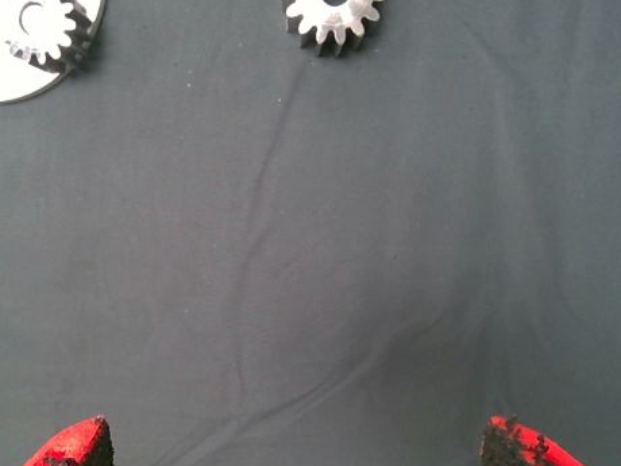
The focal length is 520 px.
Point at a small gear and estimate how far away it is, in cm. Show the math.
Pixel: (312, 18)
Edges: (288, 18), (378, 18)
Apparent size = 378 - 288 = 90 px
Real size ~ 4.5 cm
Distance = focal length * real size / apparent size = 520 * 4.5 / 90 = 26.0 cm
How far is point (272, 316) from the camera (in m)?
0.307
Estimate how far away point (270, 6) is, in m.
0.277
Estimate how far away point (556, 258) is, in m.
0.292
